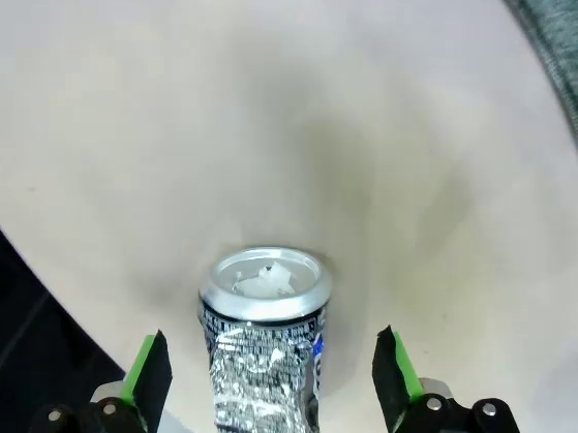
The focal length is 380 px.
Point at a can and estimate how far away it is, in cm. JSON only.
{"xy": [264, 296], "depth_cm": 13.2}
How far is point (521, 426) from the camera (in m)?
0.185
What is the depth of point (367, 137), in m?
0.137
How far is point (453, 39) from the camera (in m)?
0.112
